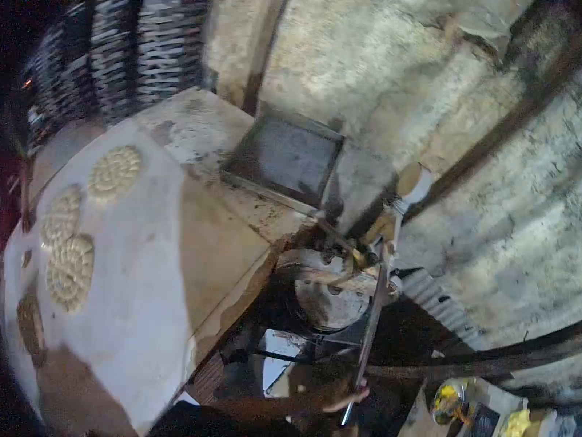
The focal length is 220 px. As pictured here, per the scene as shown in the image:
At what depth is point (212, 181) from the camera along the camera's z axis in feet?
2.762

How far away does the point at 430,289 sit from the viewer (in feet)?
3.901

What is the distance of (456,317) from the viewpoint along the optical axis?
1113 mm

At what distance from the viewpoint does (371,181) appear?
1261 millimetres

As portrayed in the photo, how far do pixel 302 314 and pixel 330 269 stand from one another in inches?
9.03

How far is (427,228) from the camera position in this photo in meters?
1.080

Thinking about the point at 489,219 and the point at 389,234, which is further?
the point at 489,219

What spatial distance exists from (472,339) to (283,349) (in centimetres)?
139.6

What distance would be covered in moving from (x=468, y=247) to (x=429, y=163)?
550 millimetres

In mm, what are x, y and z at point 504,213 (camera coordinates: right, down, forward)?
(1004, -46, 705)

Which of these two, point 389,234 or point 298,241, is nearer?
point 389,234

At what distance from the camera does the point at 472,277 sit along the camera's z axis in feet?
3.226

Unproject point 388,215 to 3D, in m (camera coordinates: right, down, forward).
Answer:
(0.250, -0.011, 0.537)

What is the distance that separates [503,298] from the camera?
833 mm

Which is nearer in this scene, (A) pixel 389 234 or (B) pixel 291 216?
(A) pixel 389 234

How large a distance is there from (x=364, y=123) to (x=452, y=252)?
2.896ft

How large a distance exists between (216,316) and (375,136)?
107.5cm

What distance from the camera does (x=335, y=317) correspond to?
71.4 centimetres

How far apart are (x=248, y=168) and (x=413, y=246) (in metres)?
1.026

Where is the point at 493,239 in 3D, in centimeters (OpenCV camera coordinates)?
(103.8, 9.4, 80.6)

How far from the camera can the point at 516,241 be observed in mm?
673
